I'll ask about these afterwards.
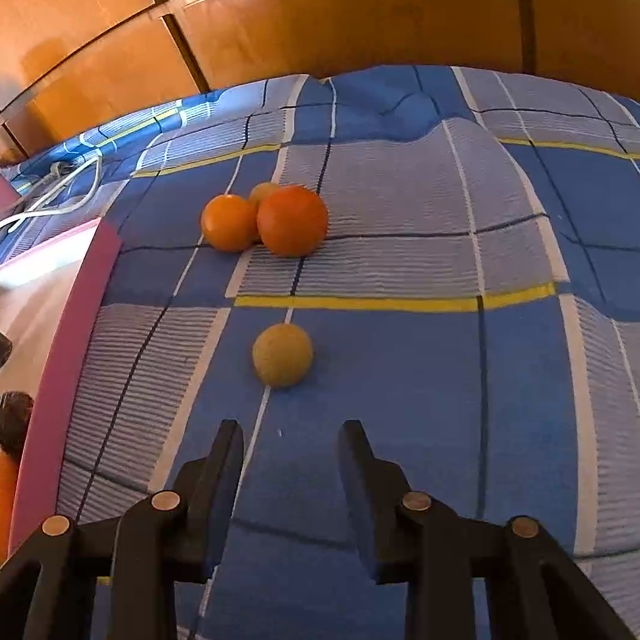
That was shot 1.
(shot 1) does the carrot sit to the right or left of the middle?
left
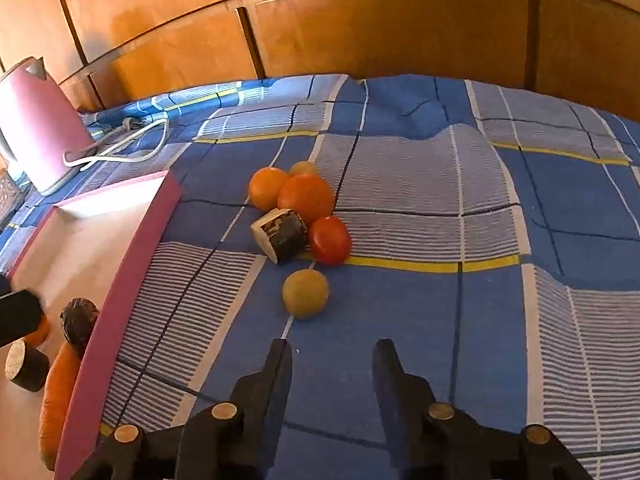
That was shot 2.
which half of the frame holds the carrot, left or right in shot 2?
left
